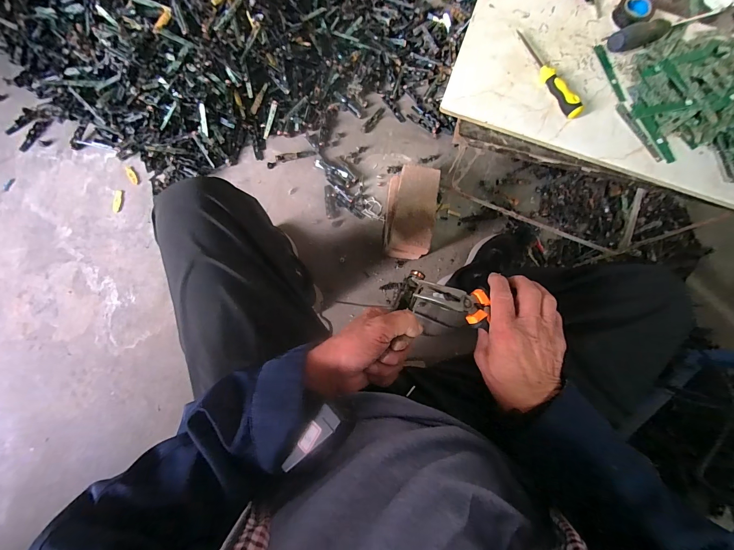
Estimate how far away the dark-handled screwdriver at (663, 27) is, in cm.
46.3
